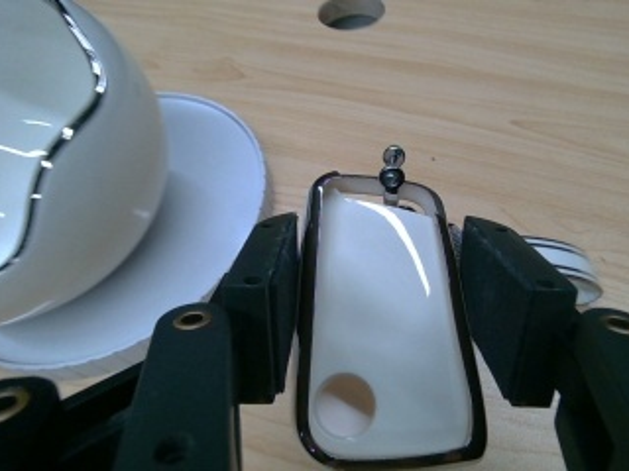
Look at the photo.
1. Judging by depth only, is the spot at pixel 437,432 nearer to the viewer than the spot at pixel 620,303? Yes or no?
yes
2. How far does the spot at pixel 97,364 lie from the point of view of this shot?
approx. 18.0 cm
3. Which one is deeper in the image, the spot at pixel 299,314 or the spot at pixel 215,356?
the spot at pixel 299,314
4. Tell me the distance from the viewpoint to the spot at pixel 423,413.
approx. 7.4 cm
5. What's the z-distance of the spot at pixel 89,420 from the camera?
approx. 6.7 cm
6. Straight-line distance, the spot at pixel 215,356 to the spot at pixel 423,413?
approx. 3.8 cm
